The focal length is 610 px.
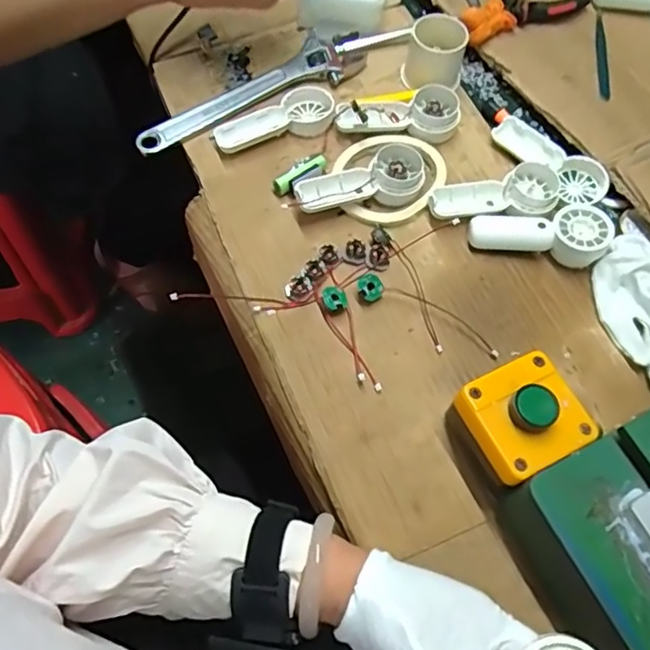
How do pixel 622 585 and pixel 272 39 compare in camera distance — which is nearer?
pixel 622 585

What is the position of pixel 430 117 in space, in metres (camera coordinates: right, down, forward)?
(0.094, -0.185, 0.538)

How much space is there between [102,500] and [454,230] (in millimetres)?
337

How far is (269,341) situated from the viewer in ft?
1.508

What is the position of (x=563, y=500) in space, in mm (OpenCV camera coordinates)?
(143, 106, 364)

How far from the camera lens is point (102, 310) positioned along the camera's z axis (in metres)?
1.237

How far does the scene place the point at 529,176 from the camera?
1.718 feet

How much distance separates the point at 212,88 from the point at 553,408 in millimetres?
416

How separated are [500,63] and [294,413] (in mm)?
402

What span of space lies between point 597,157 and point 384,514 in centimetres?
37.0

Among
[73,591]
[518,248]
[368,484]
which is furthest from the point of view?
[518,248]

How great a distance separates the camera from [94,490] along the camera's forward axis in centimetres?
34.5

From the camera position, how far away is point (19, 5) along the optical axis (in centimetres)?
45.6

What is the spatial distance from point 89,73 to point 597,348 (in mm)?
629

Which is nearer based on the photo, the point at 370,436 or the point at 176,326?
the point at 370,436

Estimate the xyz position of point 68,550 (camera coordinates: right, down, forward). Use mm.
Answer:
(-140, 123, 331)

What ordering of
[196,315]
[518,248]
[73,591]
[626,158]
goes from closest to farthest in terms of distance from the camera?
1. [73,591]
2. [518,248]
3. [626,158]
4. [196,315]

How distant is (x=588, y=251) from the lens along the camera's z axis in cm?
48.5

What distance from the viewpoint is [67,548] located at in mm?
331

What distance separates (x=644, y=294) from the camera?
0.481 meters

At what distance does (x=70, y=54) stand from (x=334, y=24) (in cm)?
30.4

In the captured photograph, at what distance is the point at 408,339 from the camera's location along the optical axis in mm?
468

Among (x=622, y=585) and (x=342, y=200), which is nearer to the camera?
(x=622, y=585)
